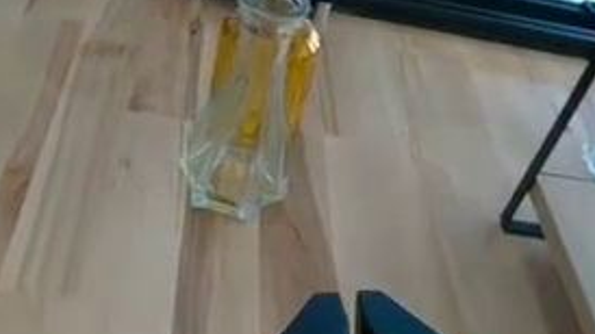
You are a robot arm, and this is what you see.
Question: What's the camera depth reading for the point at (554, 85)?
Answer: About 62.0 cm.

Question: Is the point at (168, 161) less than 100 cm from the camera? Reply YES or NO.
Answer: YES.

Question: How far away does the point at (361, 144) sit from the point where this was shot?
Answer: About 49.3 cm.

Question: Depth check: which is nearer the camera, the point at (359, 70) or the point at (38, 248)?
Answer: The point at (38, 248).

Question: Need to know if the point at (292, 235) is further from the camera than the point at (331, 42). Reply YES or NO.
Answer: NO.

